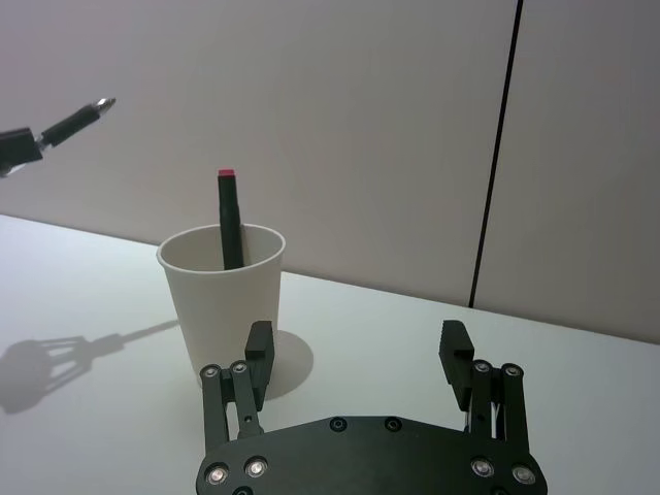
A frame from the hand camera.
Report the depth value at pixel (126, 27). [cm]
45.6 cm
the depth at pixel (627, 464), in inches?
10.1 in
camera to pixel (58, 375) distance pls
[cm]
32.4 cm
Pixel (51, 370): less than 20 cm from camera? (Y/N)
N
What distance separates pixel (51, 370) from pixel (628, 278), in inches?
20.0 in
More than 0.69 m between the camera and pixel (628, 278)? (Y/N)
N
